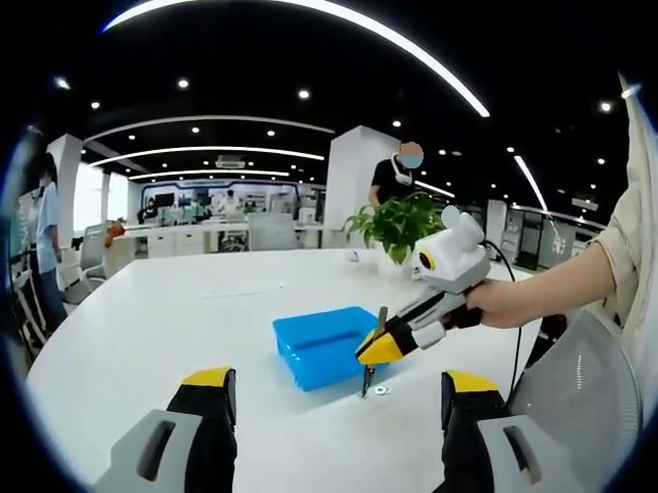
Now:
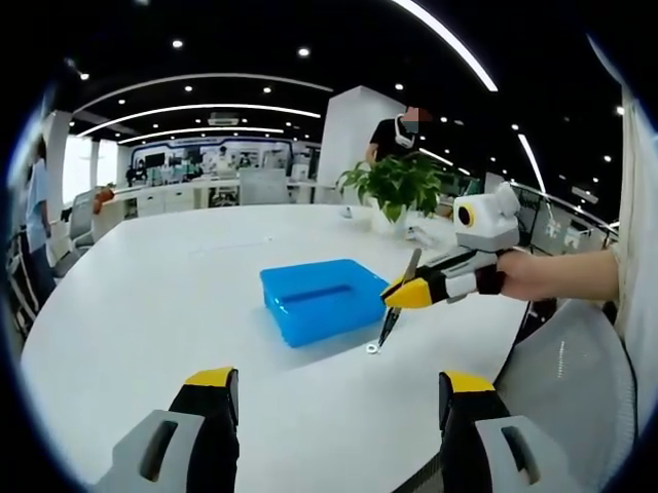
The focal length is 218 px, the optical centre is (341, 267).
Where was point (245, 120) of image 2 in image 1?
[251, 163]
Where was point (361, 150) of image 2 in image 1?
[364, 192]
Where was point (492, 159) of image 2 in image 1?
[493, 186]
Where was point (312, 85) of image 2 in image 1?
[313, 127]
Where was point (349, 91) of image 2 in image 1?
[349, 132]
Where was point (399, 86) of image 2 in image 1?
[397, 123]
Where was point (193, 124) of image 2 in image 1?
[201, 166]
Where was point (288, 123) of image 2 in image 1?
[293, 166]
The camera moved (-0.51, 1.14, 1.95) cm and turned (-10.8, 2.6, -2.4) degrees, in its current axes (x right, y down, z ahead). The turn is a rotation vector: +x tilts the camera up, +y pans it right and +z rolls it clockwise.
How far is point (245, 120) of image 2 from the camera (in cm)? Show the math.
Same point in image 1: (251, 163)
Lens distortion: too large to triangulate
Estimated depth ≈ 378.5 cm
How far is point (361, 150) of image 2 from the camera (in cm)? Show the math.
Same point in image 1: (364, 192)
Lens distortion: too large to triangulate
Estimated depth ≈ 271.4 cm
